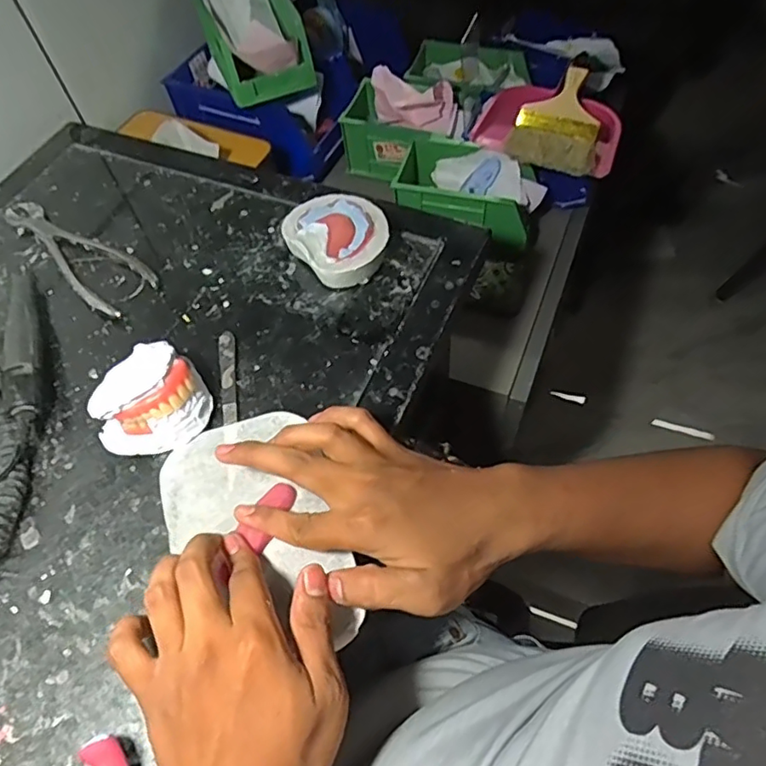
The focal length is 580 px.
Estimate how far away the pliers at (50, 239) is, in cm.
53.5
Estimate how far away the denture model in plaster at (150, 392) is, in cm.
41.9
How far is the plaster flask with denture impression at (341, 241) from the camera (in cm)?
50.7
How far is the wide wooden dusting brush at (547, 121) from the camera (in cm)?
70.2
